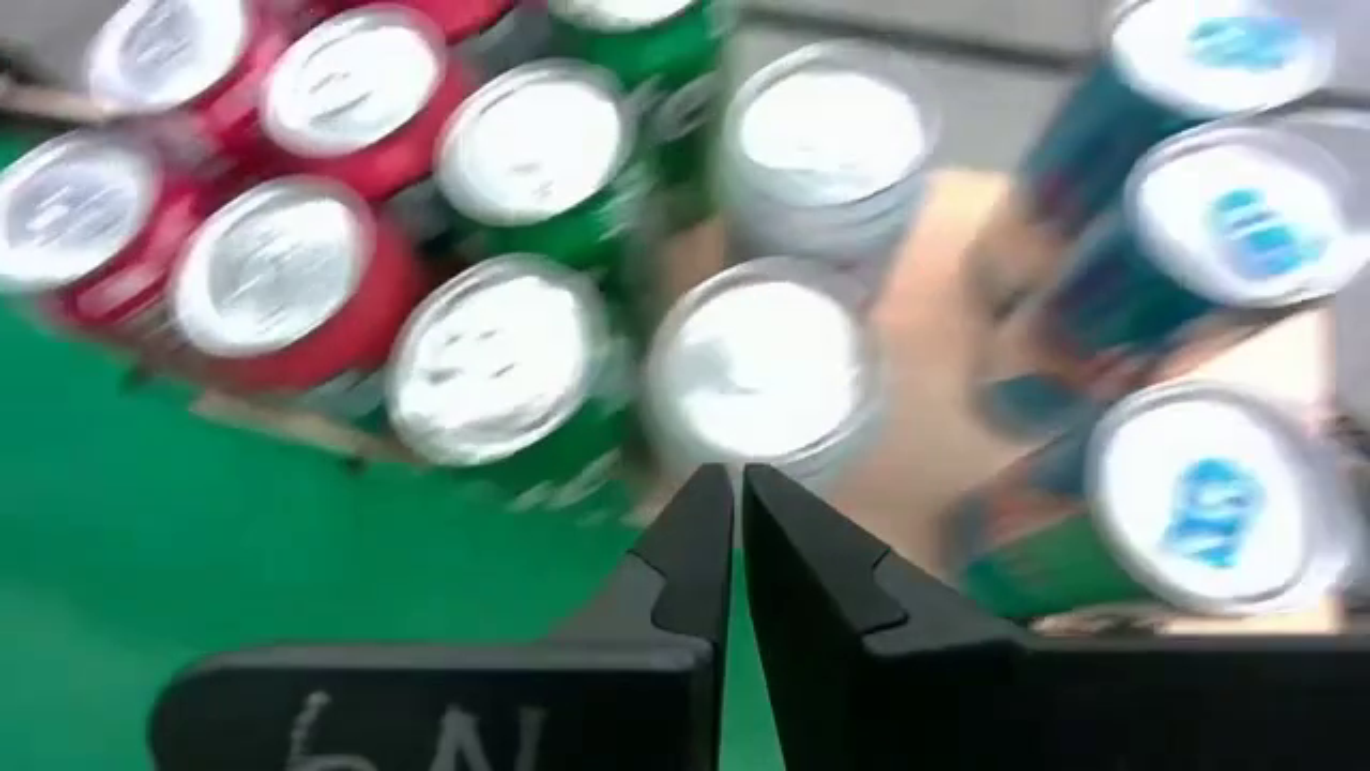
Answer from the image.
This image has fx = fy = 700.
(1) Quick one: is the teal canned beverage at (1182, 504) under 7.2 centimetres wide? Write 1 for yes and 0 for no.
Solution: 1
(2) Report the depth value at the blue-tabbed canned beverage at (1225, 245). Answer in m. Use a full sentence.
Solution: The blue-tabbed canned beverage at (1225, 245) is at a depth of 0.167 metres.
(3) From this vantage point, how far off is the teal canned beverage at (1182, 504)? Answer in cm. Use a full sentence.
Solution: The range from the camera to the teal canned beverage at (1182, 504) is 15.0 centimetres.
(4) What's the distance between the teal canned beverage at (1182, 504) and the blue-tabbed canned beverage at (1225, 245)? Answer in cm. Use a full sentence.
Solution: A straight line from the teal canned beverage at (1182, 504) to the blue-tabbed canned beverage at (1225, 245) would be 6.7 centimetres long.
